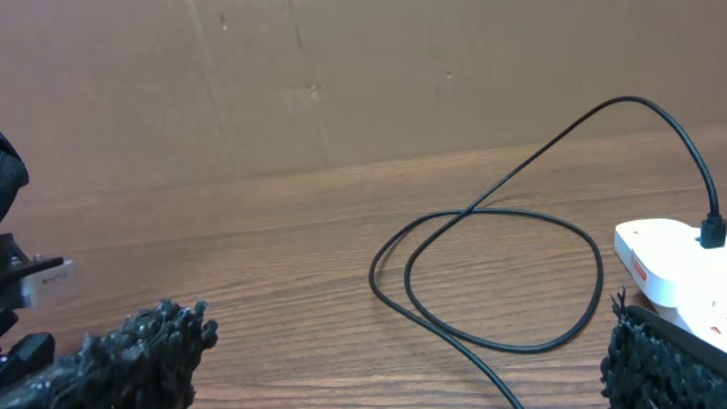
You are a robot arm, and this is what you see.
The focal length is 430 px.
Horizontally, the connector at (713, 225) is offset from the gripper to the right.
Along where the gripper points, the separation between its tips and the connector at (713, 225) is 17.1 centimetres.
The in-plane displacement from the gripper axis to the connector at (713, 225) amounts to 20.1 centimetres right and 8.1 centimetres down.
